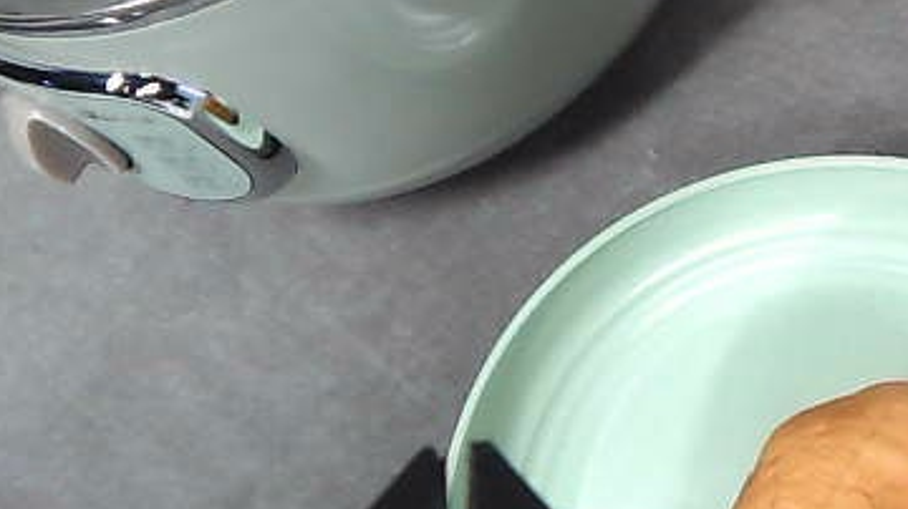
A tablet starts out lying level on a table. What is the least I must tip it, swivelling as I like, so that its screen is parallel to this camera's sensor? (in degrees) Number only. 30
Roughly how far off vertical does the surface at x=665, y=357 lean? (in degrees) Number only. 78
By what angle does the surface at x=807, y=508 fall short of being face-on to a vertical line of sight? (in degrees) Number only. 11
